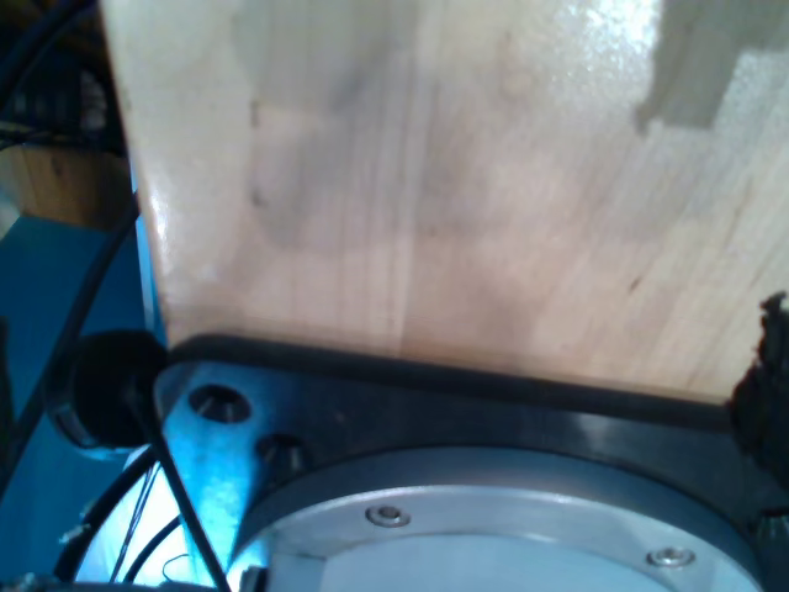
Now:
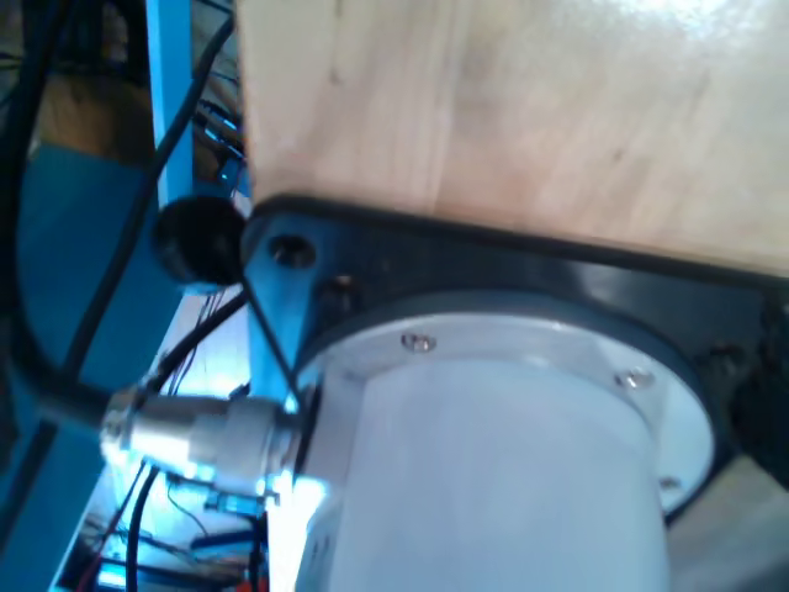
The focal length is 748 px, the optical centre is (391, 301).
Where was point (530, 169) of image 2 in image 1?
[520, 302]
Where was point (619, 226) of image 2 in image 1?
[638, 367]
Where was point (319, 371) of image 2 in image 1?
[265, 549]
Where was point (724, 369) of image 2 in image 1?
[782, 529]
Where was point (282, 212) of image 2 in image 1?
[204, 360]
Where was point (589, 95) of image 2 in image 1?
[594, 214]
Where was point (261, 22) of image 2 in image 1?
[152, 133]
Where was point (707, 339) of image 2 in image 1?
[755, 499]
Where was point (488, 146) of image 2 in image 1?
[464, 276]
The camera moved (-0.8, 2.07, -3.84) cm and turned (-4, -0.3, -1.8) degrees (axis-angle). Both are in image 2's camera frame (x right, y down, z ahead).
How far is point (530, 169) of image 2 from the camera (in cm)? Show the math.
In image 1: (520, 302)
Lens distortion: small
Without the rotation = (520, 302) rotated by (4, 0.3, 1.8) degrees = (525, 254)
Shift in y = 254 - 169 = 85 px
Pixels from centre = 254 - 301 = -47 px
Depth = (focal length * move down - pixels from centre * move ahead) / shift = (748 * 2.07 - (-47) * (-3.84)) / 85 = (1548.36 - 180.48) / 85 = 1367.88 / 85 = 16.1 cm
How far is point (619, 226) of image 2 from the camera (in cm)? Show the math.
In image 1: (638, 367)
Lens distortion: small
Without the rotation = (638, 367) rotated by (4, 0.3, 1.8) degrees = (640, 322)
Shift in y = 322 - 226 = 96 px
Pixels from centre = 322 - 301 = 21 px
Depth = (focal length * move down - pixels from centre * move ahead) / shift = (748 * 2.07 - 21 * (-3.84)) / 96 = (1548.36 - (-80.64)) / 96 = 1629 / 96 = 17.0 cm
